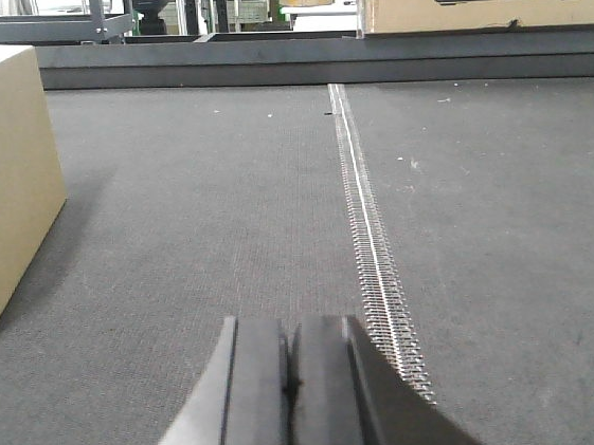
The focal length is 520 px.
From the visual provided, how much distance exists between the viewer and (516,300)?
0.370m

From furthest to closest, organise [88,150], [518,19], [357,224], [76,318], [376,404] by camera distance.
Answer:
[518,19] → [88,150] → [357,224] → [76,318] → [376,404]

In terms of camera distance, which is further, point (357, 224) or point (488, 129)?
point (488, 129)

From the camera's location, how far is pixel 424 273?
404 mm

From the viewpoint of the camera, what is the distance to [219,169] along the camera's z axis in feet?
1.986

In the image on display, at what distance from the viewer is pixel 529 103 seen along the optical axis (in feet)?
2.545

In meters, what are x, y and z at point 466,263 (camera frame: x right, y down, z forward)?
(0.132, 0.032, 0.413)

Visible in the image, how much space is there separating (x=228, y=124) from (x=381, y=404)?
0.703 m

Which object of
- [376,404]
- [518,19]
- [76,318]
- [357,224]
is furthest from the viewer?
[518,19]

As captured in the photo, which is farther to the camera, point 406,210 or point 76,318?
point 406,210

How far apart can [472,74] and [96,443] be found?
821 mm

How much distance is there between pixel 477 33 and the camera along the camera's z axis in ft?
2.820

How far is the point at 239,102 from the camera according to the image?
858mm

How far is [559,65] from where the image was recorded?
34.22 inches

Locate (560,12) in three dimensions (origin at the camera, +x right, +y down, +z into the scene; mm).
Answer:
(413, -331, 827)

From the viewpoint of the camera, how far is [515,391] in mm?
297

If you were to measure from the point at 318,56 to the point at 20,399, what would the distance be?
748 mm

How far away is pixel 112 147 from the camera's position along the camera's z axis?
2.249 ft

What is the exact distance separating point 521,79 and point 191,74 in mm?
573

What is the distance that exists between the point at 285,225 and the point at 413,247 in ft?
0.383

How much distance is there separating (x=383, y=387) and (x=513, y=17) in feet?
2.918

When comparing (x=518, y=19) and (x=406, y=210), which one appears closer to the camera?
(x=406, y=210)

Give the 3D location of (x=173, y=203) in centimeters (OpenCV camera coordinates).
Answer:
(-12.6, -2.0, 52.7)
